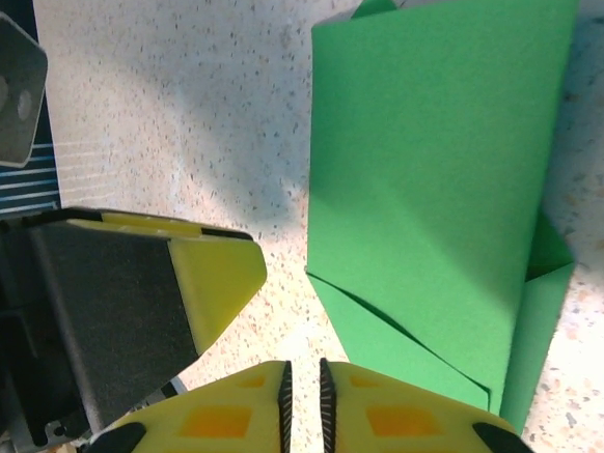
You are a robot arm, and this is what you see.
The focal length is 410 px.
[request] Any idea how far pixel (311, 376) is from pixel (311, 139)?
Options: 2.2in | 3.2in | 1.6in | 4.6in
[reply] 4.6in
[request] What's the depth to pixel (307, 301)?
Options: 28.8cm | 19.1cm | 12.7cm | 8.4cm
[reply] 19.1cm
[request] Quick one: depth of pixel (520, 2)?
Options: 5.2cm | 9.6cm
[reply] 9.6cm
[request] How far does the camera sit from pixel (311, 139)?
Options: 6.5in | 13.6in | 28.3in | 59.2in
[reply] 6.5in
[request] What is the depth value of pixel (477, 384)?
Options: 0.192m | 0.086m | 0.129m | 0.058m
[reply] 0.129m
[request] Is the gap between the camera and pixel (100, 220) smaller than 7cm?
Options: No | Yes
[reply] No
